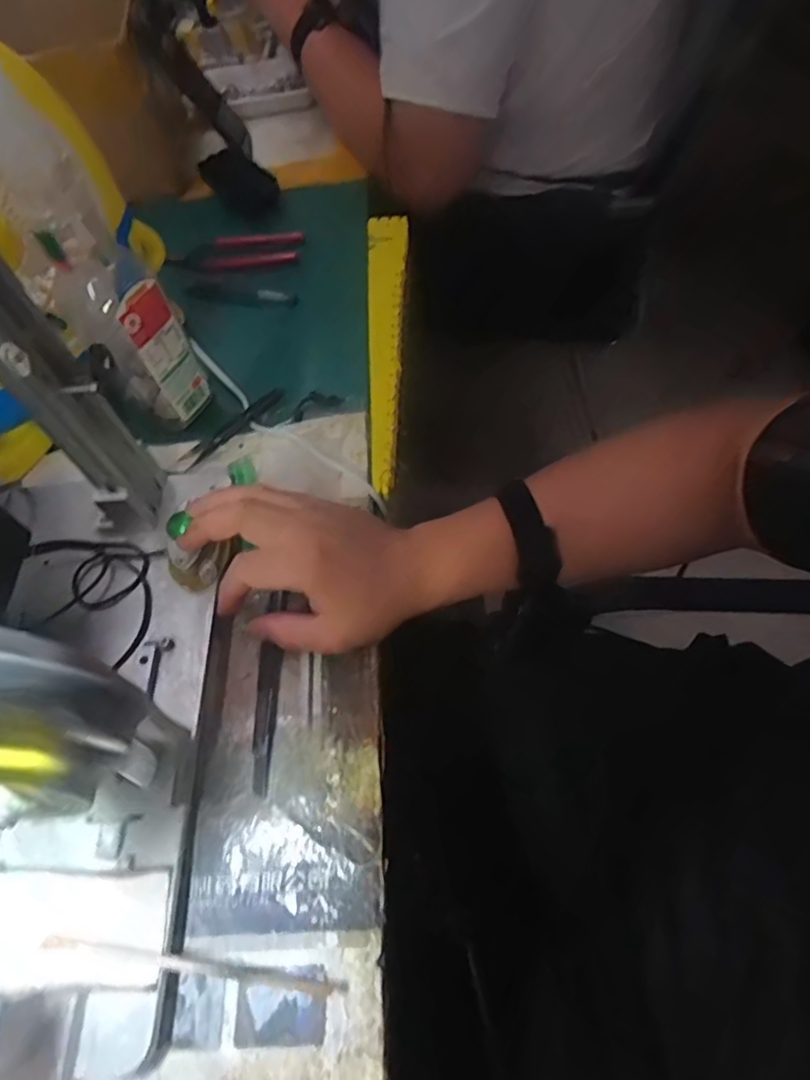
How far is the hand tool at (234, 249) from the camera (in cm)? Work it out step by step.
Edge pixels: (166, 259), (300, 249)
True span across the line of sight ~ 13.8 cm
Span in pixels = sqrt((300 - 166)**2 + (259 - 249)**2) = 134 px
Focal length ~ 600 px
Depth = focal length * true span / span in pixels = 600 * 13.8 / 134 = 61.8 cm
